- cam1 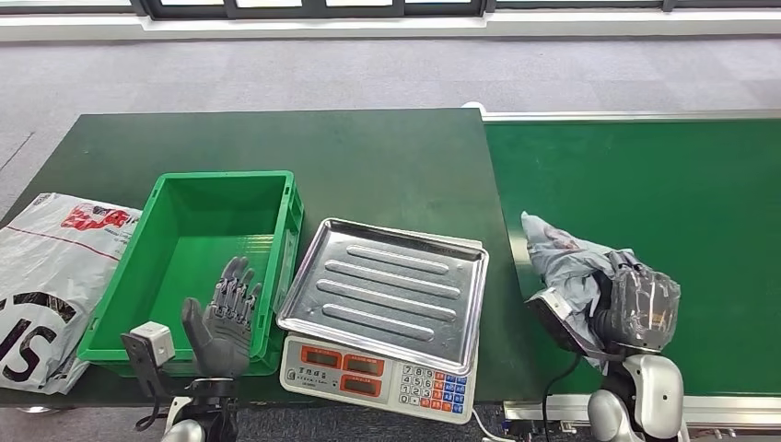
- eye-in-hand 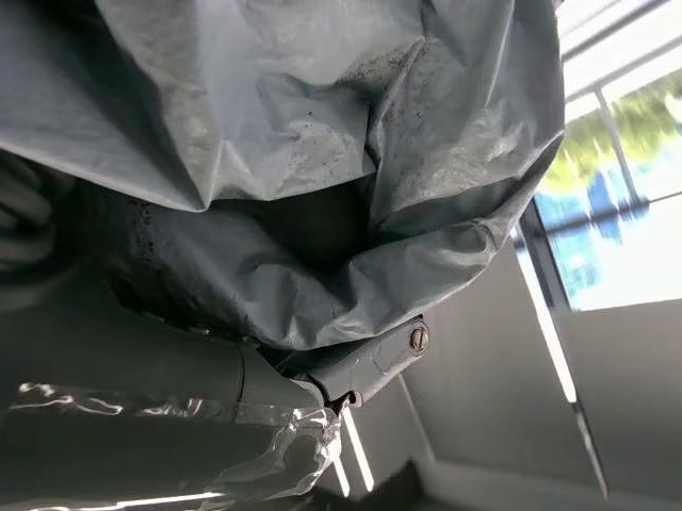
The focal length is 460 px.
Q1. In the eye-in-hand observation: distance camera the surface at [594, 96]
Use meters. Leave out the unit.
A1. 2.76

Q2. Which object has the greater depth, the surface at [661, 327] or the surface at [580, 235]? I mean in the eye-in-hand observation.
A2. surface at [580, 235]

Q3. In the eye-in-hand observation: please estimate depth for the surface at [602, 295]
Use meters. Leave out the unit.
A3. 3.00

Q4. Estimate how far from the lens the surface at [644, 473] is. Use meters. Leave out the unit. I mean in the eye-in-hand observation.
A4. 2.92

